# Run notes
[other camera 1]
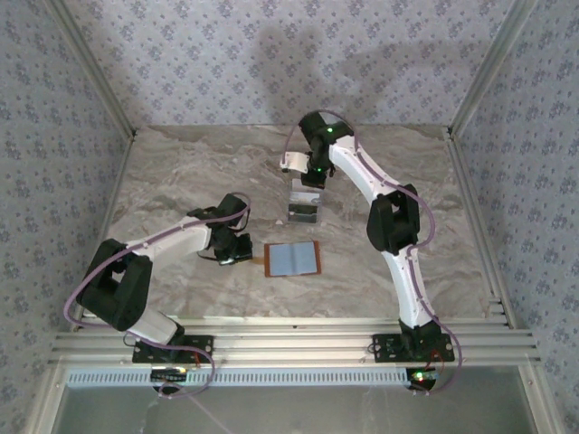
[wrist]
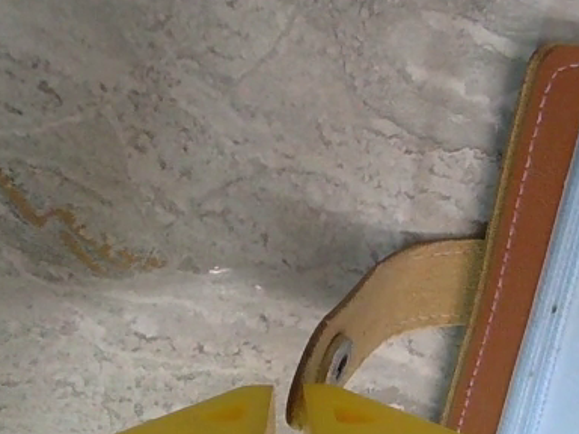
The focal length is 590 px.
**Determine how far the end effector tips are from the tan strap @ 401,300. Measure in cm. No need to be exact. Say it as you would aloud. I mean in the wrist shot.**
Four centimetres

